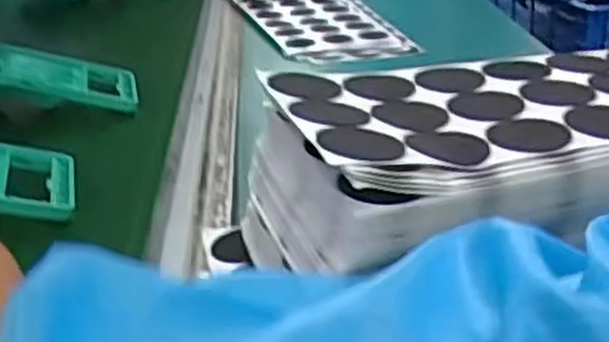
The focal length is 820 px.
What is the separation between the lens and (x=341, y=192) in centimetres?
30.4

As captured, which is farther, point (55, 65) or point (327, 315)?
point (55, 65)

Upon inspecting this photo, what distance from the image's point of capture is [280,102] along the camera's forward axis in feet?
1.190

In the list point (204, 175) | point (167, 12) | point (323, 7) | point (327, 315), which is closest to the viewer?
point (327, 315)

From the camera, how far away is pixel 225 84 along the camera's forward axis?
676 mm

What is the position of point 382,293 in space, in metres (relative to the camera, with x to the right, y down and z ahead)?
(0.024, 0.037, 0.253)

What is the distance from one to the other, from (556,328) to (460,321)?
34mm

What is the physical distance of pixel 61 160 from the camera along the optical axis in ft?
1.772

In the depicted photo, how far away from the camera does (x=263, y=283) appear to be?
0.280m

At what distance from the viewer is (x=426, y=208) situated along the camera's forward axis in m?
0.298

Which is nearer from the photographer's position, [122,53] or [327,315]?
[327,315]

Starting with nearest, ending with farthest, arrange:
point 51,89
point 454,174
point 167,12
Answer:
point 454,174
point 51,89
point 167,12

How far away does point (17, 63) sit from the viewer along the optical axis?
0.675 metres

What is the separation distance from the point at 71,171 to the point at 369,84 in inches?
9.64

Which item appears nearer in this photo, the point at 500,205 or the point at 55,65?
the point at 500,205

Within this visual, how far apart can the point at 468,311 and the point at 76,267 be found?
12.1cm

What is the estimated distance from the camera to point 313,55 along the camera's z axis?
77.1cm

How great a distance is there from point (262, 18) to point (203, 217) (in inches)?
17.04

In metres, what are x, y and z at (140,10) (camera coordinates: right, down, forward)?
(-0.205, -0.201, 1.035)

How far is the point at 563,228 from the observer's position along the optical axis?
1.069 ft

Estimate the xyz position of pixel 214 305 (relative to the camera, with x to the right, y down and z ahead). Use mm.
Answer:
(-28, 42, 261)

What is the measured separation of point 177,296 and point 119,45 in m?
0.827

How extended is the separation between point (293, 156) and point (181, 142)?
258 millimetres
